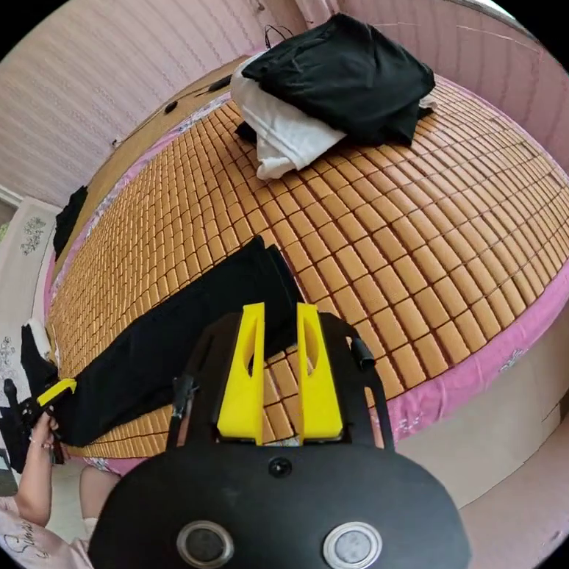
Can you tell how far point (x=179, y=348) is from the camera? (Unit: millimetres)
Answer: 286 millimetres.
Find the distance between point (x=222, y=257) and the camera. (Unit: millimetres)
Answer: 310 millimetres.
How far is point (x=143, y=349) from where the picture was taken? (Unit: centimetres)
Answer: 31.5 centimetres.
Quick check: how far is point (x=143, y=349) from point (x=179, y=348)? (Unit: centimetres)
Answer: 10.2 centimetres.
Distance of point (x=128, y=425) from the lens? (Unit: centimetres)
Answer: 29.0 centimetres.
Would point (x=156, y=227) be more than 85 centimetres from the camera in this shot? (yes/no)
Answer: No.
